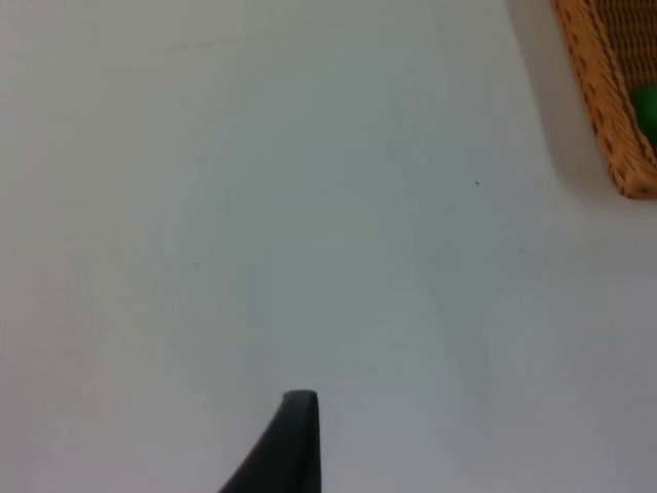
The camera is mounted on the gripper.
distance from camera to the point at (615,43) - 0.530 m
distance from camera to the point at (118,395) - 0.384 m
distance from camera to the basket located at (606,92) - 0.461 m
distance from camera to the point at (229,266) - 0.426 m
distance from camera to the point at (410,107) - 0.497 m
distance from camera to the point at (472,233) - 0.455 m
